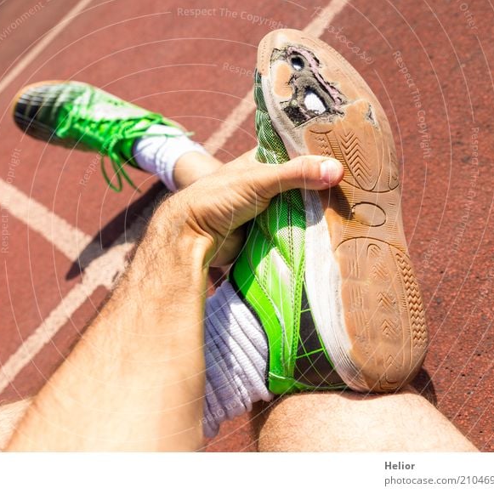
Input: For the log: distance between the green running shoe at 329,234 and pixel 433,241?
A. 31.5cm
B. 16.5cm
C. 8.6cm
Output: B.
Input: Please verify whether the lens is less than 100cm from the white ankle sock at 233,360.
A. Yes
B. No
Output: A.
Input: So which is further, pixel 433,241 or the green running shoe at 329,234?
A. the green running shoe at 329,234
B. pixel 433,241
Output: B.
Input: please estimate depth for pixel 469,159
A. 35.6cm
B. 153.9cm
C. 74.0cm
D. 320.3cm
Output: C.
